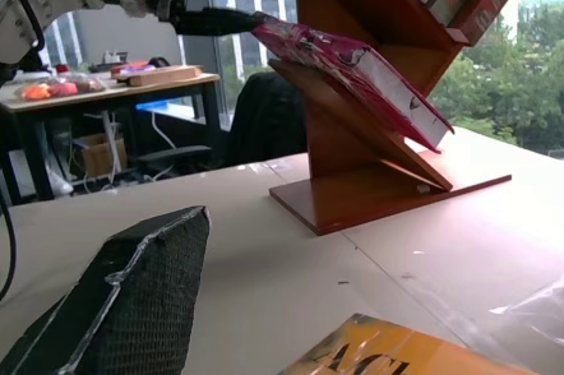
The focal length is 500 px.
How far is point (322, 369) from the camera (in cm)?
33.3
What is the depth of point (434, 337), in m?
0.353
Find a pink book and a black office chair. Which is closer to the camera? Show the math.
Pink book: pixel (352, 73), depth ≈ 47.6 cm
Black office chair: pixel (258, 120), depth ≈ 103.6 cm
Comparison: 47.6 < 103.6
Answer: pink book
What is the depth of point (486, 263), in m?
0.484
